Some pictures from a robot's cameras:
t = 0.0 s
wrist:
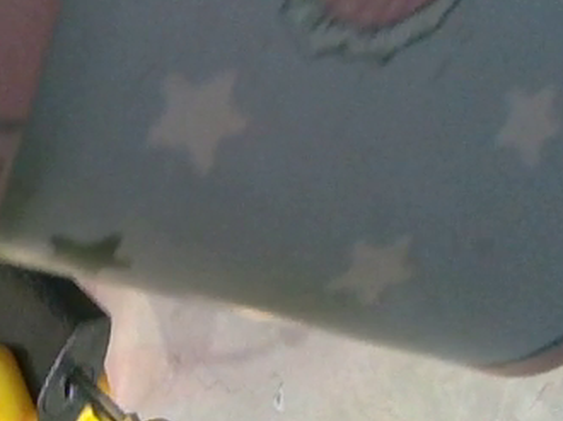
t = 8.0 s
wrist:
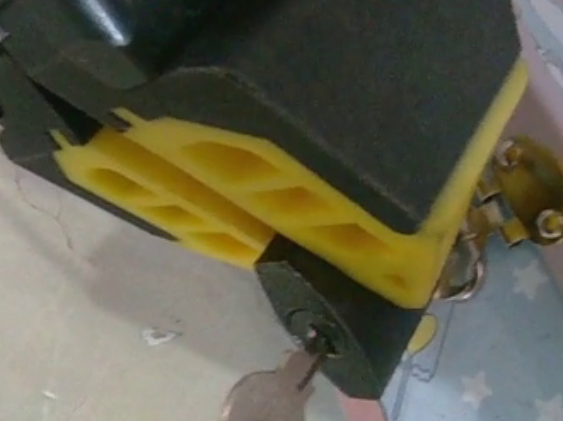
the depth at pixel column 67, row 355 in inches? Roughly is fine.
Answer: 7 inches.
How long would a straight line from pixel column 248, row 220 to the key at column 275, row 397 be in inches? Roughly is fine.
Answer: 1 inch.
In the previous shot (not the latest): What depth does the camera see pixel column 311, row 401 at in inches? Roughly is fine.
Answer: 8 inches.
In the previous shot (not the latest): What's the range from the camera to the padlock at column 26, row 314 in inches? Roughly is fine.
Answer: 4 inches.
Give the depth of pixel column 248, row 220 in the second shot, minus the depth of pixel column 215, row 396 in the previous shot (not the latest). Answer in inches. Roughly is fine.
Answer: -6 inches.
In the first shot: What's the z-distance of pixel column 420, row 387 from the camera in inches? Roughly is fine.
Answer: 6 inches.
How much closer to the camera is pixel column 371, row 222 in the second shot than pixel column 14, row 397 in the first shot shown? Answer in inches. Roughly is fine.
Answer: 1 inch.
